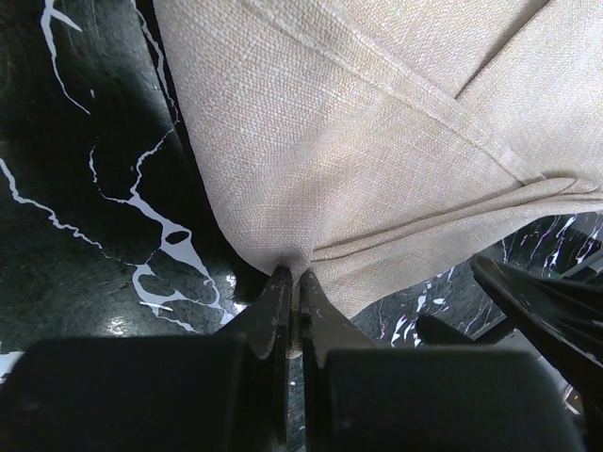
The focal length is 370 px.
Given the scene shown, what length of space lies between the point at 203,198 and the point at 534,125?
177 millimetres

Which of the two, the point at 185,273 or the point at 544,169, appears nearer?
the point at 185,273

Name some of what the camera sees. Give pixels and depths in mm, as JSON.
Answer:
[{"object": "napkin", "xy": [377, 141], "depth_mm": 144}]

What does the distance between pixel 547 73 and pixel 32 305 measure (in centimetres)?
23.1

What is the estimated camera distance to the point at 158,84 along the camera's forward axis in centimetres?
9.5

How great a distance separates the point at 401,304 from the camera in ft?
0.719

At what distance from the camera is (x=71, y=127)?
0.090 m

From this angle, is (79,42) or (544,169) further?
(544,169)

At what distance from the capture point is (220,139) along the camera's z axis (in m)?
0.109

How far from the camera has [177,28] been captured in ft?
0.290

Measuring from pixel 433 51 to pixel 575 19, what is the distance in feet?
0.277

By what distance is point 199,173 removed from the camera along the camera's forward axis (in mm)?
114

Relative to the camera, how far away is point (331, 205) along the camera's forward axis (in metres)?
0.146

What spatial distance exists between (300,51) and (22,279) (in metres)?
0.103

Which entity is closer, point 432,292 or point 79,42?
point 79,42

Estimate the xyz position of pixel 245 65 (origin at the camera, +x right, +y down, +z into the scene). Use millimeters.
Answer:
(-16, -46, 102)

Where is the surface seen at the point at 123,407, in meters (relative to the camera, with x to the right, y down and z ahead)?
(-0.015, 0.015, 0.030)

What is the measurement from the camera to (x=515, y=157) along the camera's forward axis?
19.2cm
